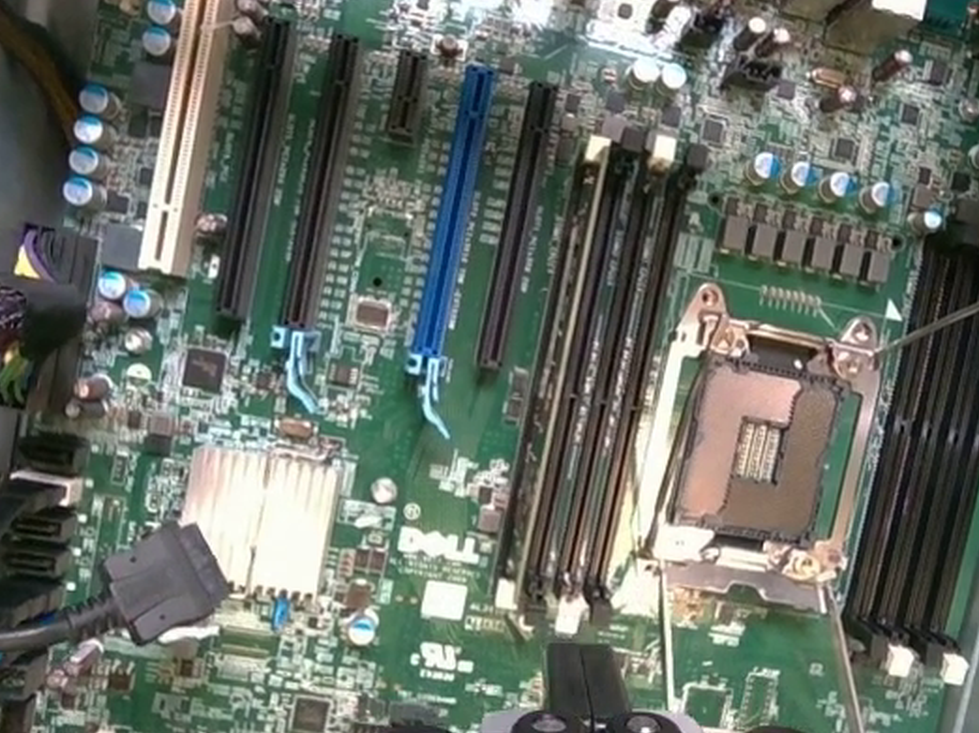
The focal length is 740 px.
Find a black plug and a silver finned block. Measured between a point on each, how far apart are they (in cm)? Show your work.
Black plug: at (169, 580), depth ≈ 17.3 cm
Silver finned block: at (261, 516), depth ≈ 22.7 cm
Gap across the image ≈ 0.7 cm
Depth gap = 22.7 − 17.3 = 5.4 cm
Straight-line distance = √(gap across the image² + depth gap²) = √(0.7² + 5.4²) = 5.4 cm
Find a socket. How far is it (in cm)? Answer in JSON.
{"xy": [753, 435], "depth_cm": 25.1}
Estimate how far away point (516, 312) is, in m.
0.240
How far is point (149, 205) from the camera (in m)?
0.211
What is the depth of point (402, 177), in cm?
23.3
